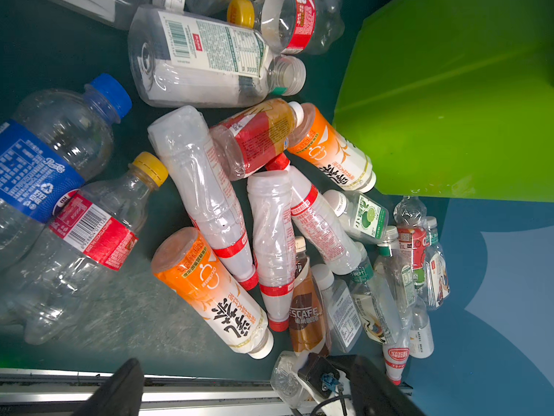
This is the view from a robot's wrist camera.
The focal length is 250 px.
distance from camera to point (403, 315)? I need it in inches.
20.8
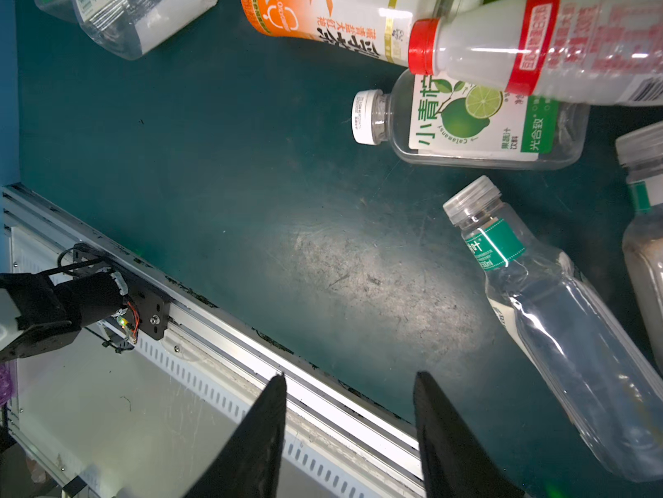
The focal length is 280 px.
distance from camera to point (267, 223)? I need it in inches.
12.7
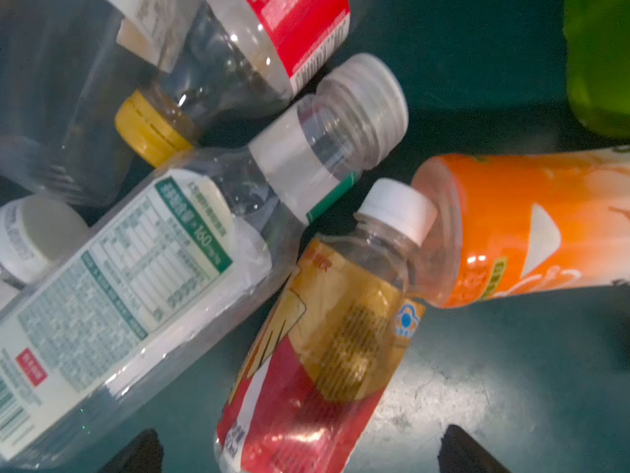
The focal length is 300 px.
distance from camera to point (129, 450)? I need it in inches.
2.9
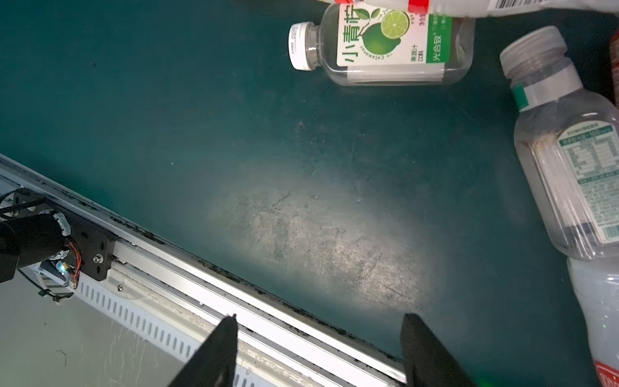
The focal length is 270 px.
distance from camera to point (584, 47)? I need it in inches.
8.5
